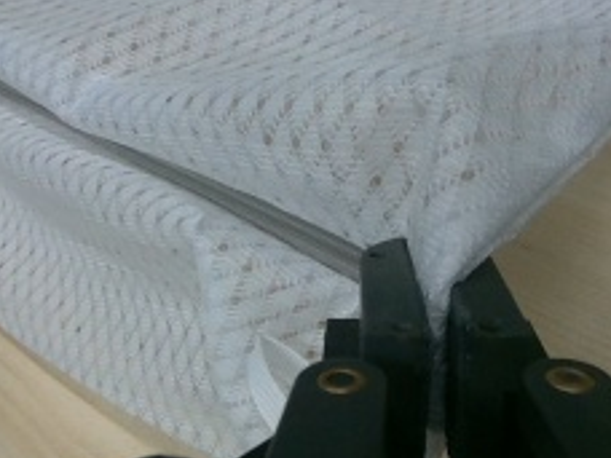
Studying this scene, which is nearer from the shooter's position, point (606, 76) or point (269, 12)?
point (606, 76)

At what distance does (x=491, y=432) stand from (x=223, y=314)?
0.333ft

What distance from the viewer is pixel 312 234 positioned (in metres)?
0.162

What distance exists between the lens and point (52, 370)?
0.202 metres

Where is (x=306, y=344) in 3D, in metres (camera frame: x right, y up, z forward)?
(0.001, -0.029, 0.148)

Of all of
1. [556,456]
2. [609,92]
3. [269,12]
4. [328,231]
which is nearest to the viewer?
[556,456]

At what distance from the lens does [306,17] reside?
0.609 feet

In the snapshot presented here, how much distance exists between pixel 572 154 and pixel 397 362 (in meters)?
0.072

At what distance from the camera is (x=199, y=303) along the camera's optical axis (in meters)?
0.173

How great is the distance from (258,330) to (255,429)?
28 mm

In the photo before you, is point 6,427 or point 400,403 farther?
point 6,427

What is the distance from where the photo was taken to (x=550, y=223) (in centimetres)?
16.0

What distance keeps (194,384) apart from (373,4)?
0.419 feet

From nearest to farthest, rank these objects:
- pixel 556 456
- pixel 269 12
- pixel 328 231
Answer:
1. pixel 556 456
2. pixel 328 231
3. pixel 269 12

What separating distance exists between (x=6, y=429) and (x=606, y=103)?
0.206 meters

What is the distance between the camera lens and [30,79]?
0.683 ft

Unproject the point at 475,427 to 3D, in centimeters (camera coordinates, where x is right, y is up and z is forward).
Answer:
(2.3, -2.6, 7.4)

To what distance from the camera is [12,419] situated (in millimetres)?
201

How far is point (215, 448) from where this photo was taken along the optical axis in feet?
0.545

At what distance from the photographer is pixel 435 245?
0.329 feet

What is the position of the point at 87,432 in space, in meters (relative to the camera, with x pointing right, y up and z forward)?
(-0.069, -0.065, 0.189)

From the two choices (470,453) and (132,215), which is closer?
(470,453)

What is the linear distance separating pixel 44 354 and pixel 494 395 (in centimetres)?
16.9
